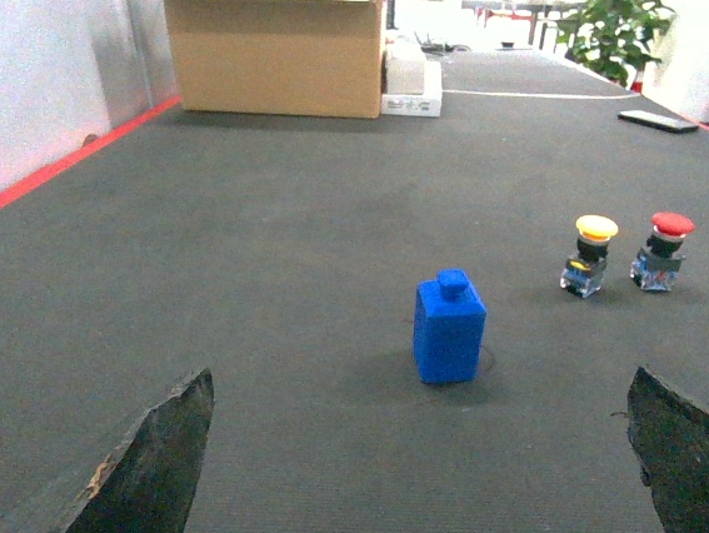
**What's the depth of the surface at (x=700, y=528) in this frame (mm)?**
76

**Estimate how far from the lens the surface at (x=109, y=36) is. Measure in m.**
1.058

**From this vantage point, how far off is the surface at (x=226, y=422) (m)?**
0.375

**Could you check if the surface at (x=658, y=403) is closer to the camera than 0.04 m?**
no

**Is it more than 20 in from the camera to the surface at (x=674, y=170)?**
yes

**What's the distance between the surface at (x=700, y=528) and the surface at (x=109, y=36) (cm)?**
123.7

